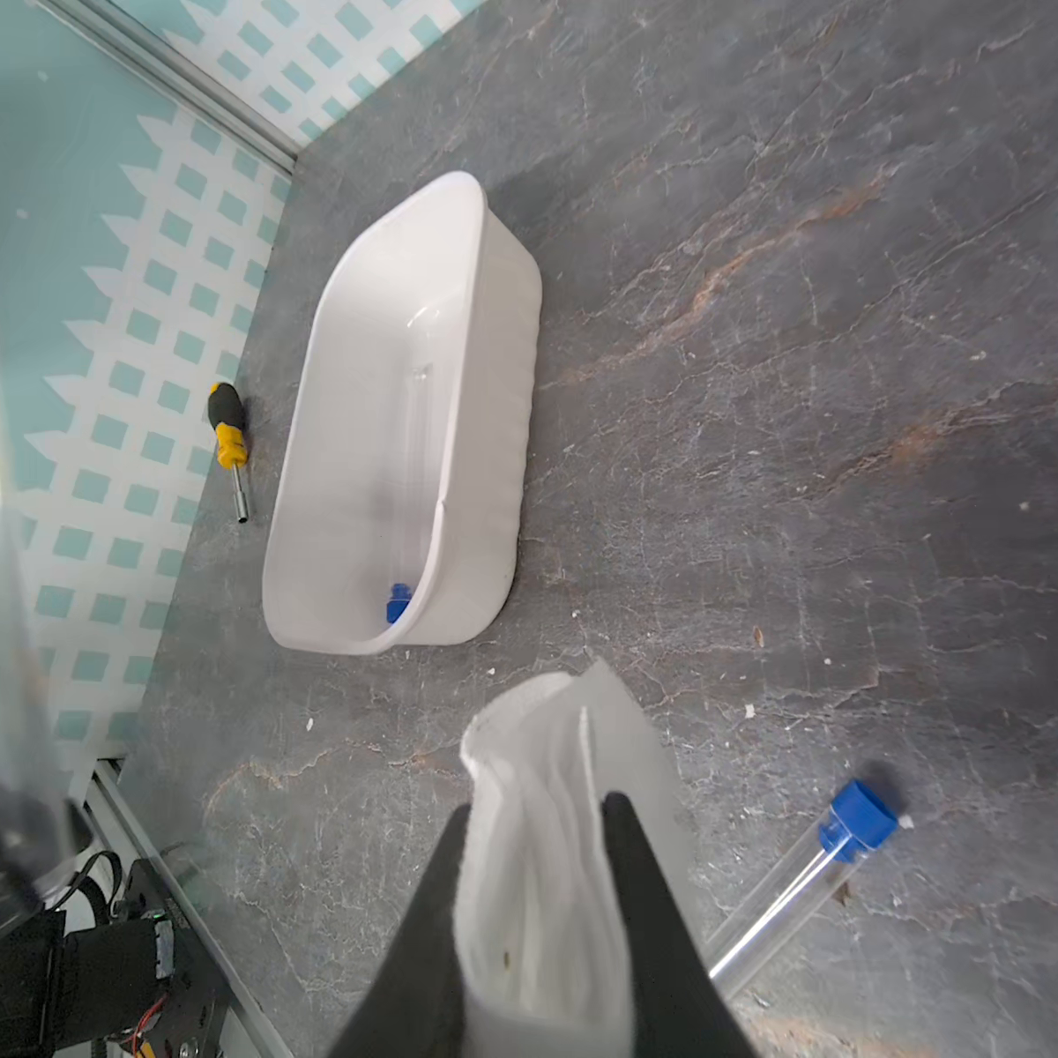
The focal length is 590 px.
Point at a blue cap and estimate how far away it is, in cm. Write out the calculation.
Position in the image: (860, 824)
Edges: (827, 850), (878, 799)
Apparent size = √((878 − 827)² + (850 − 799)²) = 72 px
Actual size ≈ 2.3 cm
Depth = focal length × actual size ÷ apparent size = 590 × 2.3 ÷ 72 = 18.8 cm
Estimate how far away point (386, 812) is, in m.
0.331
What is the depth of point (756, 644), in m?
0.220
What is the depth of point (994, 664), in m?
0.173
